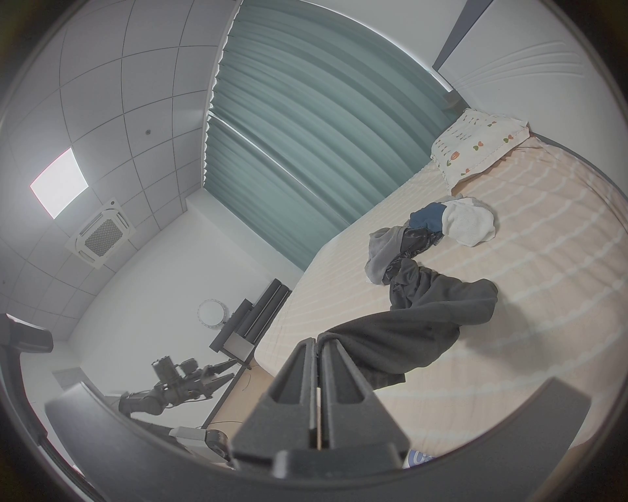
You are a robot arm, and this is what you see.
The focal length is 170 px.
Can you tell how far point <242, 305> is from the camera? [m] Format: JSON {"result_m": 2.67}
How far do you reckon point <407, 395> is from point <242, 305>? [m] Format: JSON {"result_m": 2.86}
How far off is point <157, 242> from whoever took this picture? [m] Format: JSON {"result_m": 2.56}
